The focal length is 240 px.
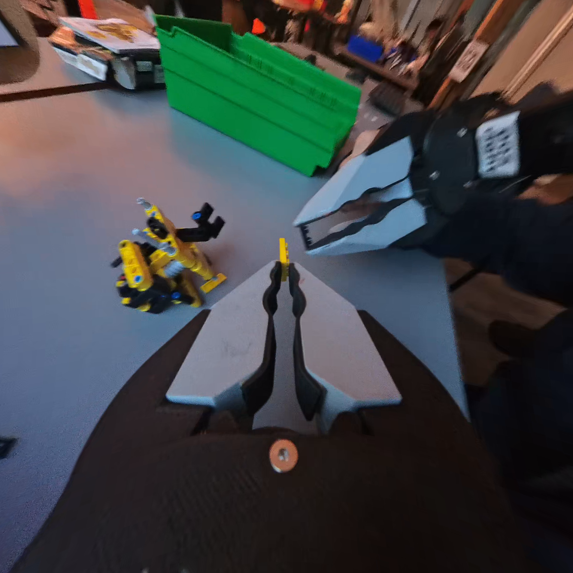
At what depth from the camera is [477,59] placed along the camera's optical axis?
2.365m

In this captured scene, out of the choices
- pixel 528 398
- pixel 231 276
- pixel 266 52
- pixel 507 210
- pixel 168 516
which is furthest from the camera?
pixel 266 52

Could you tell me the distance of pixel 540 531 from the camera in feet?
0.690

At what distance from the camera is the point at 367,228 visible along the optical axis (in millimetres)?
170

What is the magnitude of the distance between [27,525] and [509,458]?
395 millimetres

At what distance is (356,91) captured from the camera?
17.82 inches

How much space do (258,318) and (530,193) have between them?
4.937 metres

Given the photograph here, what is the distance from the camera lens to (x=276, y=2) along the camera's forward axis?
9.271ft

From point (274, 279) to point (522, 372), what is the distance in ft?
1.164

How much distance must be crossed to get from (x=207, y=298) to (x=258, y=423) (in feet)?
0.345

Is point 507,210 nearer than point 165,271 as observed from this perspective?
No

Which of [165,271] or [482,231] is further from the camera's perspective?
[482,231]

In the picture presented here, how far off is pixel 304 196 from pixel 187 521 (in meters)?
0.364

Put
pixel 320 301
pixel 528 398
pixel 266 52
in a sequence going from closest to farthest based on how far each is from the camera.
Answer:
pixel 320 301 < pixel 528 398 < pixel 266 52

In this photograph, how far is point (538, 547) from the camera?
207 mm

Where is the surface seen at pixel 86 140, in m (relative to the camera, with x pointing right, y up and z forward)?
(-0.236, 0.172, 0.285)

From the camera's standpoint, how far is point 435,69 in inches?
90.04

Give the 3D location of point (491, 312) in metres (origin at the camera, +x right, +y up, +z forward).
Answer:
(1.420, -0.179, 1.680)

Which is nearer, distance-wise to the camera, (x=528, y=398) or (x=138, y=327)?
(x=138, y=327)

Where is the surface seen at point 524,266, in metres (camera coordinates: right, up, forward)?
(0.333, 0.029, 0.340)

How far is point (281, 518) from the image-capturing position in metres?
0.042

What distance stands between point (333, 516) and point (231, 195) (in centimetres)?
31.6

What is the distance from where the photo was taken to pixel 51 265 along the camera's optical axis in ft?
0.601
